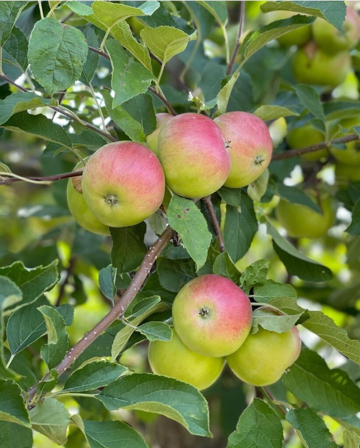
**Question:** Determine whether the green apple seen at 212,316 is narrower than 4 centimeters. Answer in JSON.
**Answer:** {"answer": false}

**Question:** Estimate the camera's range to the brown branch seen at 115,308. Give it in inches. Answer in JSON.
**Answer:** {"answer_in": 27.6}

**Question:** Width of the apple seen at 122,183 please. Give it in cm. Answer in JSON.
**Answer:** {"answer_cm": 7.5}

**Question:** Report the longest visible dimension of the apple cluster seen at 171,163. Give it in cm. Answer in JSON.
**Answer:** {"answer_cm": 18.6}

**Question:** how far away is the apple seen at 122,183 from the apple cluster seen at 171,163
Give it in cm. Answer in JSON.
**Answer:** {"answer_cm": 5.2}

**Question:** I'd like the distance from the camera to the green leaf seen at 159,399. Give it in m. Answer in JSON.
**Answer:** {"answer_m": 0.657}

